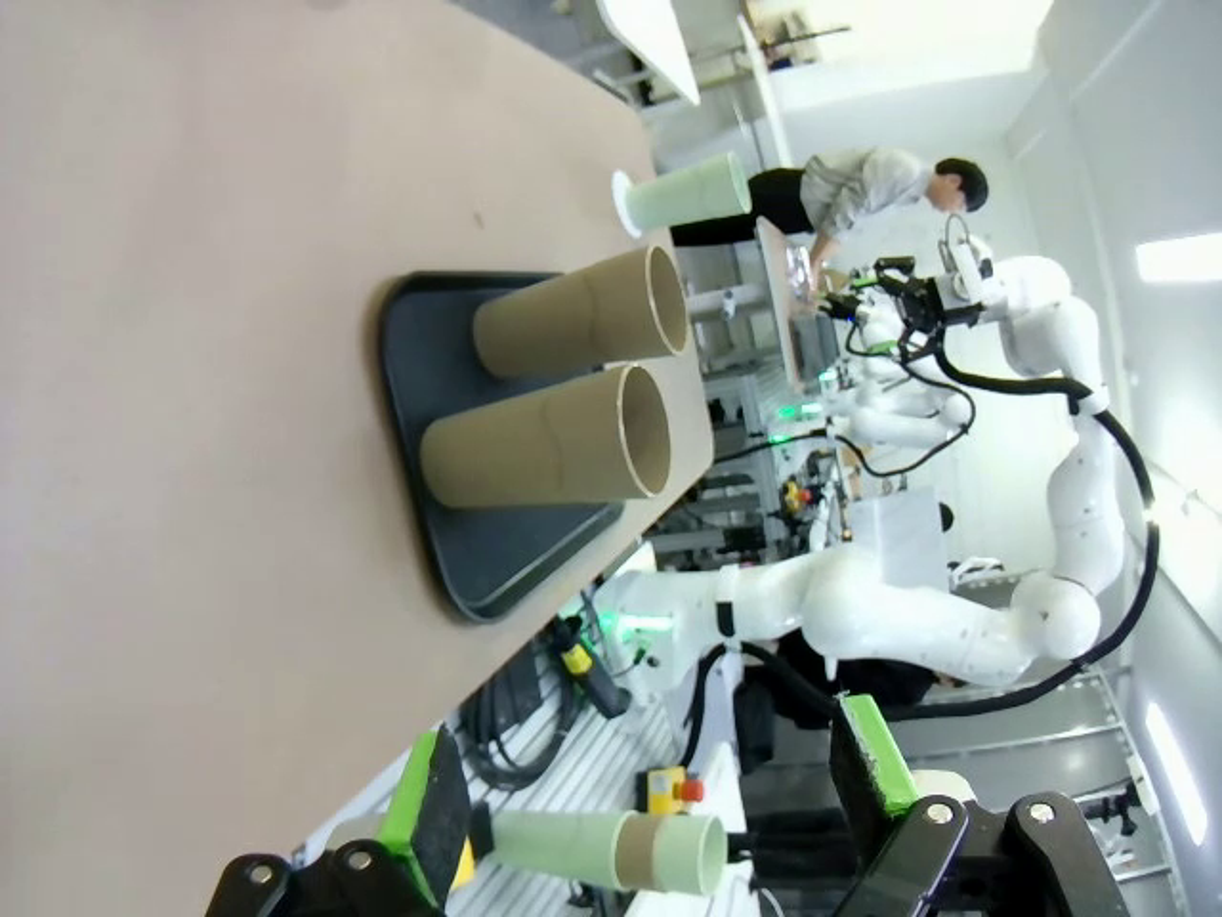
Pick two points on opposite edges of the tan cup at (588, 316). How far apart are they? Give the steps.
Actual size ~ 16.9 cm
Opposite edges: (476, 342), (683, 296)
Size in the image = sqrt((683 - 476)**2 + (342 - 296)**2) = 212 px
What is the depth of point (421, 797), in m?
0.105
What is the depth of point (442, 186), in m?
0.532
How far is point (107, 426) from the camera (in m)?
0.263
